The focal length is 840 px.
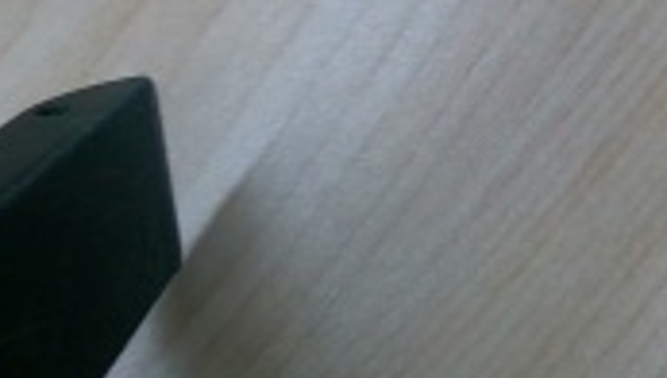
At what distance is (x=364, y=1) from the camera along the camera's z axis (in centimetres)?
10.9

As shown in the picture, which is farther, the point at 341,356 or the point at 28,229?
the point at 341,356

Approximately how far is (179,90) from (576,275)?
0.055 m

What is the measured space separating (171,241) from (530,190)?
41mm

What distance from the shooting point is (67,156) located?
0.076 metres

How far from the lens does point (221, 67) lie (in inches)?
4.39

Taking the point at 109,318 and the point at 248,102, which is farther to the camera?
the point at 248,102

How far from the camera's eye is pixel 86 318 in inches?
3.11

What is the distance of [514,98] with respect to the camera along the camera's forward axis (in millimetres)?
101

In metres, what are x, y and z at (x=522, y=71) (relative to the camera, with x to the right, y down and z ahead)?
(0.023, -0.015, 0.102)

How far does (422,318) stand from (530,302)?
0.041 ft

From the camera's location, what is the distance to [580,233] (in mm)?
95

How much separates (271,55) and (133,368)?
4.0cm

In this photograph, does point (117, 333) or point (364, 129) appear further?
point (364, 129)

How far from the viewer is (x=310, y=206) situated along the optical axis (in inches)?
4.06

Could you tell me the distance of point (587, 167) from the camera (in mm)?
96

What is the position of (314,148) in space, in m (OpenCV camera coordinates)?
(-0.002, -0.005, 0.105)

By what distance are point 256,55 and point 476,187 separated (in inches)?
1.32

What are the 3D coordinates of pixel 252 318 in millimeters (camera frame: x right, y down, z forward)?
(-9, 15, 101)

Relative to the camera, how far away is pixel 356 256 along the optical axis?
10.0 centimetres

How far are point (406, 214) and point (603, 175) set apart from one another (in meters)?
0.024
